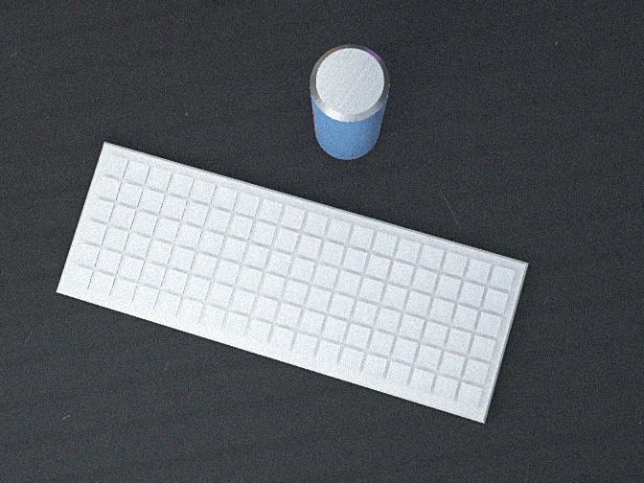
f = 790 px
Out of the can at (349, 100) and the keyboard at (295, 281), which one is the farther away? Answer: The keyboard
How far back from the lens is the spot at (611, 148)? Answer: 65.1 cm
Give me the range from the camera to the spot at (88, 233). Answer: 63.5 cm
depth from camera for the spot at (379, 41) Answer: 66.4 cm
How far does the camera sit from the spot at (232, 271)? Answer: 63.0 cm
